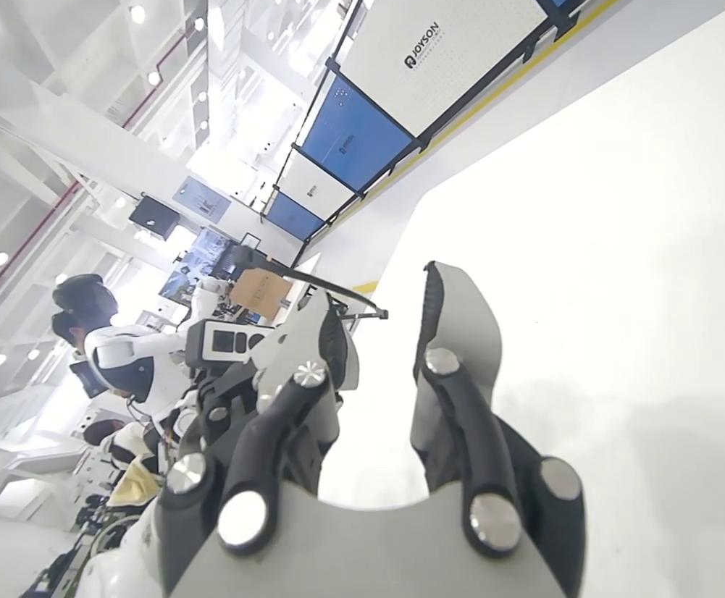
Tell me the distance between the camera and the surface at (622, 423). 0.19 metres
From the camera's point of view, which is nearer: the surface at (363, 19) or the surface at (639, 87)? the surface at (639, 87)
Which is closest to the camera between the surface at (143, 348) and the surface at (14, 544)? the surface at (143, 348)
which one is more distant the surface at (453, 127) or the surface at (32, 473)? the surface at (32, 473)
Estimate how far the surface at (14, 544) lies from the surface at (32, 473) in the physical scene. 0.87 metres
